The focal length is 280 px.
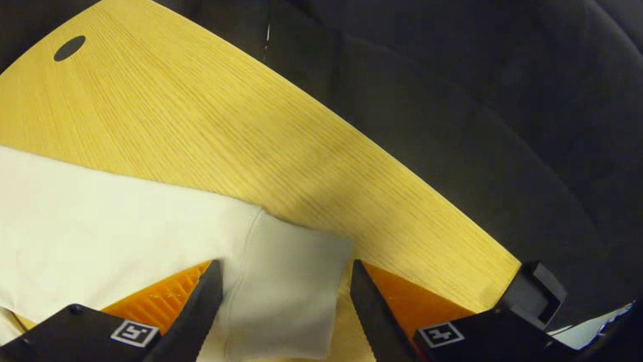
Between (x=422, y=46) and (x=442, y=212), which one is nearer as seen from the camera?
(x=442, y=212)

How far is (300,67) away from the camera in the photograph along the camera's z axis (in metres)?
0.715

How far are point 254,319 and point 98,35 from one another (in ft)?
1.386

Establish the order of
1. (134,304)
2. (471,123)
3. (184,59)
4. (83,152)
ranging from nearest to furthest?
(134,304), (83,152), (184,59), (471,123)

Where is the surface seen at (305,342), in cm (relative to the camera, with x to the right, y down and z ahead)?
(-0.6, 10.7, 13.1)

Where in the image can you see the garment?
(33, 232)

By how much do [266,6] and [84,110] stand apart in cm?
63.3

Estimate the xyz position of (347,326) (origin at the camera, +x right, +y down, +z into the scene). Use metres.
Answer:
(0.018, 0.098, 0.139)

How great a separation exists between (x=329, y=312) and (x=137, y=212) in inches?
5.60

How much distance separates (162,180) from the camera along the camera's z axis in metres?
0.164

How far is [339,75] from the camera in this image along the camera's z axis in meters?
0.640

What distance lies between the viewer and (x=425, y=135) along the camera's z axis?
0.623 m

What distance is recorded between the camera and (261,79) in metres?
0.203

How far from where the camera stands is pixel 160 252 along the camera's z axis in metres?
0.144

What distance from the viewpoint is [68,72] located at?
19.4 cm

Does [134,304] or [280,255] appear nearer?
[134,304]

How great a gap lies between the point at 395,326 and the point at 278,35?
79.9 cm

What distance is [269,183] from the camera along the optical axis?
0.171 m

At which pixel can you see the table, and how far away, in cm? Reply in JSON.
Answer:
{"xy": [218, 113], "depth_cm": 18.8}
